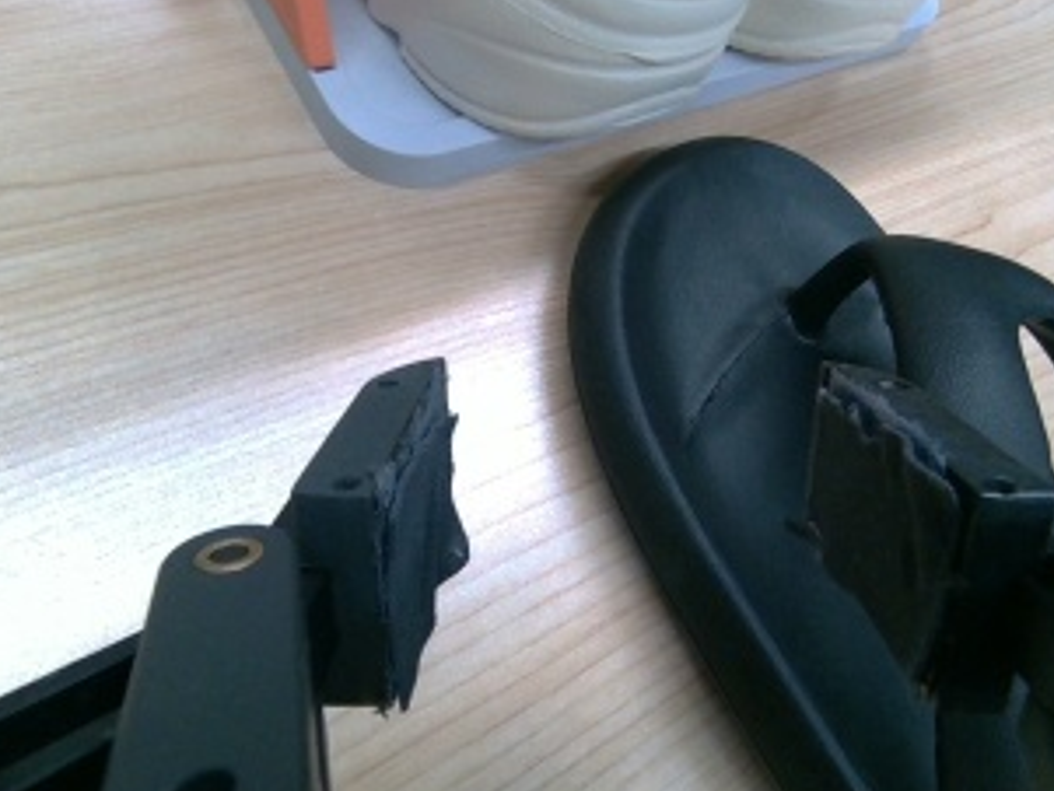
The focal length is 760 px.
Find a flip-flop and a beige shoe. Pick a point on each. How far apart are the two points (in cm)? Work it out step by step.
Flip-flop: pixel (712, 320), depth ≈ 18.7 cm
Beige shoe: pixel (558, 64), depth ≈ 17.0 cm
Difference across the image ≈ 6.7 cm
Depth difference = 18.7 - 17.0 = 1.7 cm
Straight-line distance = √(difference across the image² + depth difference²) = √(6.7² + 1.7²) = 6.9 cm
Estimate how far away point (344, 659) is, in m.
0.077
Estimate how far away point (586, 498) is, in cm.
17.7
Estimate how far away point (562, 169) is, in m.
0.211
